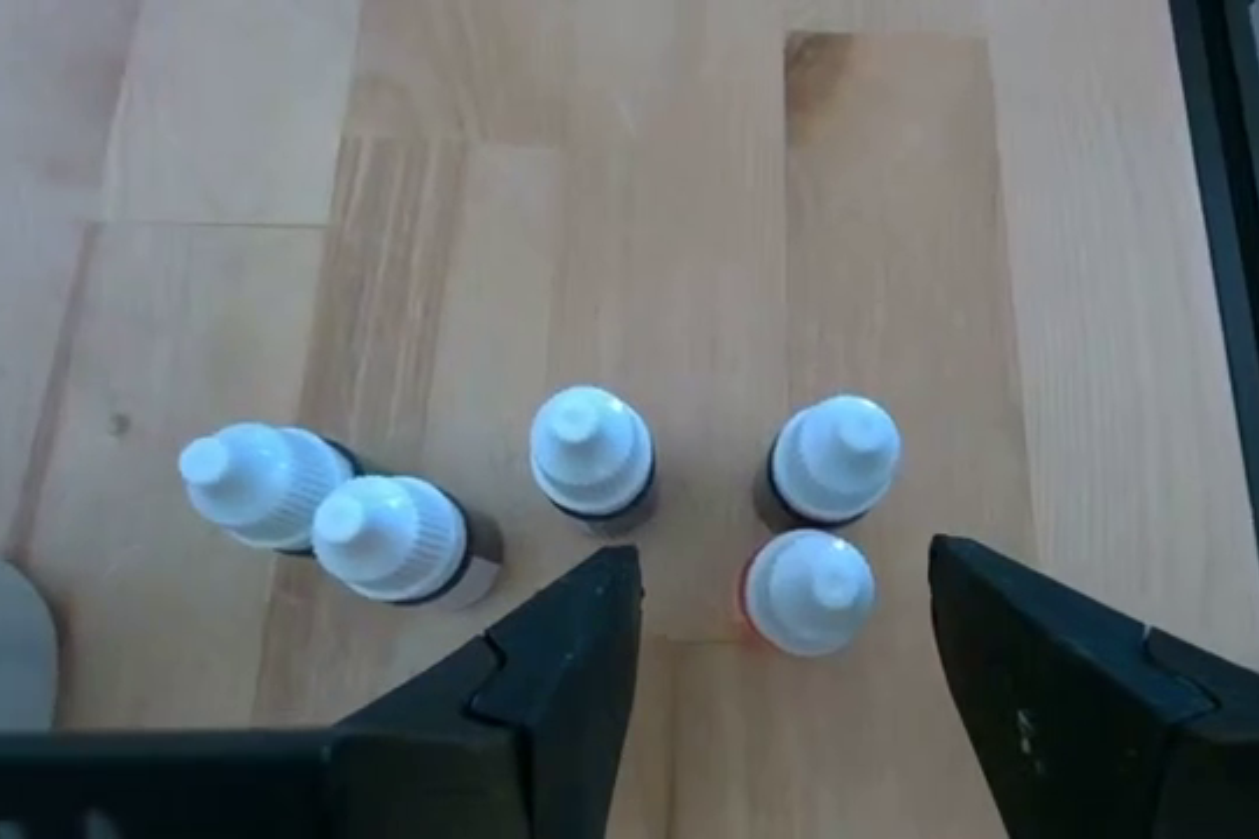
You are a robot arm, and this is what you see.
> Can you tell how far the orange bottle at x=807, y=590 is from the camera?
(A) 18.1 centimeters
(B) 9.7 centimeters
(B)
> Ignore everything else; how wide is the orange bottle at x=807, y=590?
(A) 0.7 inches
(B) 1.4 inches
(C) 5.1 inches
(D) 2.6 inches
(A)
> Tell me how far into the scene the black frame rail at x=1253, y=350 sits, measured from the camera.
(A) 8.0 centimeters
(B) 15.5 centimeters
(B)
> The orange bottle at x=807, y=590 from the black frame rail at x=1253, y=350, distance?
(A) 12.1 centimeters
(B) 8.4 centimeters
(A)
